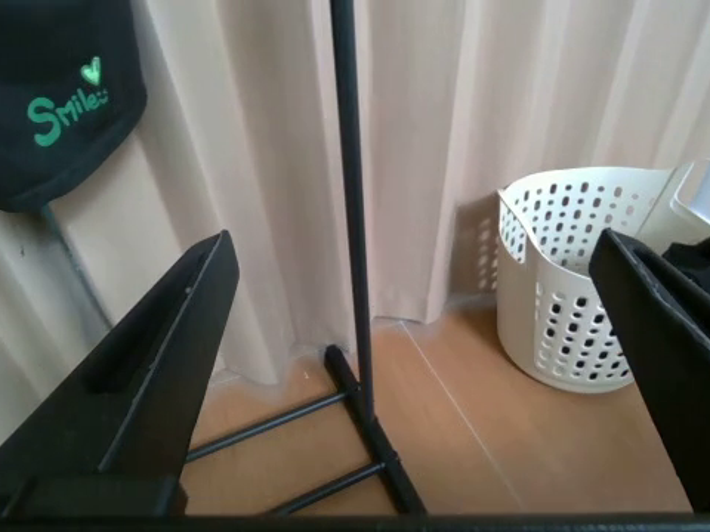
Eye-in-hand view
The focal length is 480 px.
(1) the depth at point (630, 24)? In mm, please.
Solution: 825 mm
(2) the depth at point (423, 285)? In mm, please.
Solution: 1036 mm
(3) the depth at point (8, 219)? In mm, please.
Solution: 631 mm
